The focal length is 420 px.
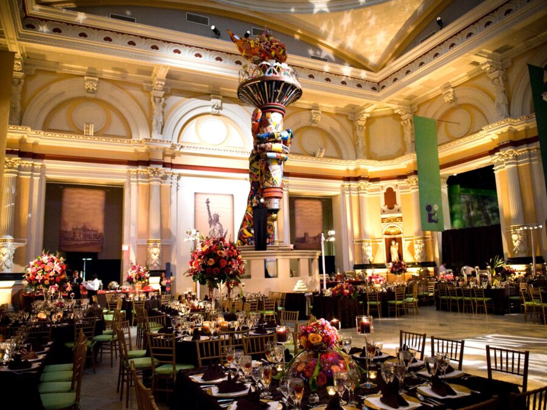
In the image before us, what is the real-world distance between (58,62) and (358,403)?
50.9 feet

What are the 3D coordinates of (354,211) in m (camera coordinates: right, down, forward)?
(3.66, 0.31, 18.92)

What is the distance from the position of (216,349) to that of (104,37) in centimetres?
1277

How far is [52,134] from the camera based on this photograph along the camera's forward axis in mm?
14145

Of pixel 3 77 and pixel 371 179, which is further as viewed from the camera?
pixel 371 179

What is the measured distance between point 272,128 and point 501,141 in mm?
8240

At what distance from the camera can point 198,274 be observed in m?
6.52

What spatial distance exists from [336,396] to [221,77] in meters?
14.7

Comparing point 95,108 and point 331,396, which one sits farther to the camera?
point 95,108

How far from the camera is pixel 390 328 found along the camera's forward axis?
9.33m

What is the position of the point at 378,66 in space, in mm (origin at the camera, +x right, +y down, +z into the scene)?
(4851, -6415, 19362)

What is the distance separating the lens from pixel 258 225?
12217mm

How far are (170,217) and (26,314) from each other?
836 cm

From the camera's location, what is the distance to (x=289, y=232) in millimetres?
17966

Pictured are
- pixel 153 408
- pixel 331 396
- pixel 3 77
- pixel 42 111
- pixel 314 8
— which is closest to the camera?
pixel 153 408

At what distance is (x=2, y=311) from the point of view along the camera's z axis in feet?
27.1

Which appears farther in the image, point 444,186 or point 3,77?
point 444,186

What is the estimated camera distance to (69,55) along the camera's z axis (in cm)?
1403

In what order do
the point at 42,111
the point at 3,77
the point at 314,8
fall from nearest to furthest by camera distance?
the point at 3,77 → the point at 42,111 → the point at 314,8

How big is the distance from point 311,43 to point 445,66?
6.05 meters

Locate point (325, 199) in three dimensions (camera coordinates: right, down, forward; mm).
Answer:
(3071, -341, 24549)

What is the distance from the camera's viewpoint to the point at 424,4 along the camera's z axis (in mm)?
16659

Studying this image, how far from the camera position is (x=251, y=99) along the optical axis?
39.6 feet
